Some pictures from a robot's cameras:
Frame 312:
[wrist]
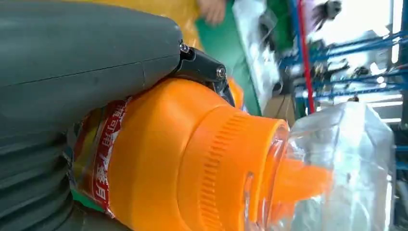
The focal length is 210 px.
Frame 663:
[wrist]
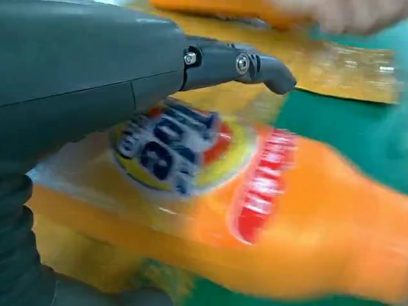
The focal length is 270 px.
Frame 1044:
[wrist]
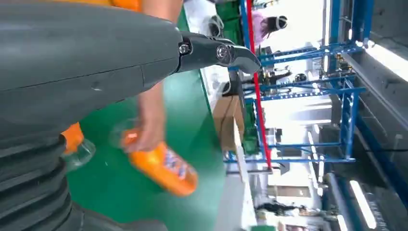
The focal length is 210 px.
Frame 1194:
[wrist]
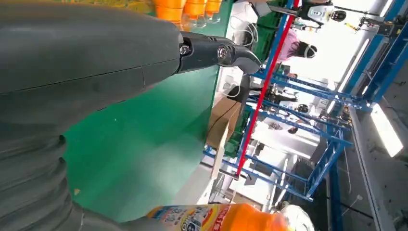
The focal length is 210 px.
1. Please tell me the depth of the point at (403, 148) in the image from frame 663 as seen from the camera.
21.9 cm.
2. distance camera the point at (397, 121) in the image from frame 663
24.1 cm.
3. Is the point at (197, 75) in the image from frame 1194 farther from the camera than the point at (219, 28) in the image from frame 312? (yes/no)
Yes.
